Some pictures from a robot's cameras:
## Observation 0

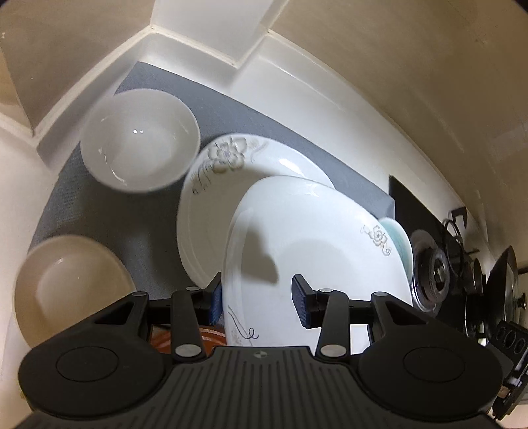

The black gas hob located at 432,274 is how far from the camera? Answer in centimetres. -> Around 39.2 centimetres.
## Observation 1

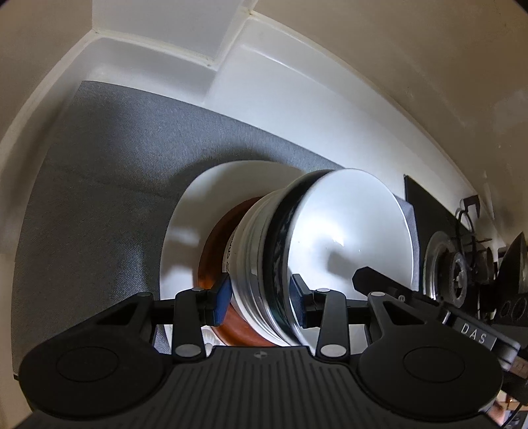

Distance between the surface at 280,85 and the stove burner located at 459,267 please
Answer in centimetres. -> About 47.2 centimetres, straight-line.
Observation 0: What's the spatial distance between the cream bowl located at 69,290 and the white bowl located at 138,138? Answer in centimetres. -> Close to 17.8 centimetres.
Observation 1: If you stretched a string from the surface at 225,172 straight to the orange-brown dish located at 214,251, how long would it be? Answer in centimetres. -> approx 6.4 centimetres
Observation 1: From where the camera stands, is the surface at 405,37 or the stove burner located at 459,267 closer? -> The surface at 405,37 is closer to the camera.
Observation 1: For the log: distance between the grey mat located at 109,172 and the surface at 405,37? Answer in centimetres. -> Approximately 39.8 centimetres.
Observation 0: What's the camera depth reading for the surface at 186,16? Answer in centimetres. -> Its depth is about 22.8 centimetres.
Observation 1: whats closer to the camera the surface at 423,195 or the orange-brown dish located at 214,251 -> It's the orange-brown dish located at 214,251.
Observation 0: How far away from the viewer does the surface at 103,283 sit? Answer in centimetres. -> I'd say 19.0 centimetres.
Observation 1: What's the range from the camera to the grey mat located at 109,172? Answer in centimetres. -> 18.1 centimetres, roughly.
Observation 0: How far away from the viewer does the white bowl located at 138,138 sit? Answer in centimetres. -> Maybe 24.0 centimetres.
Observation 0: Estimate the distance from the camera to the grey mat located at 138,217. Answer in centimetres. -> Somewhere near 23.2 centimetres.
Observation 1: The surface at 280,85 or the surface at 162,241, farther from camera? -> The farther one is the surface at 280,85.
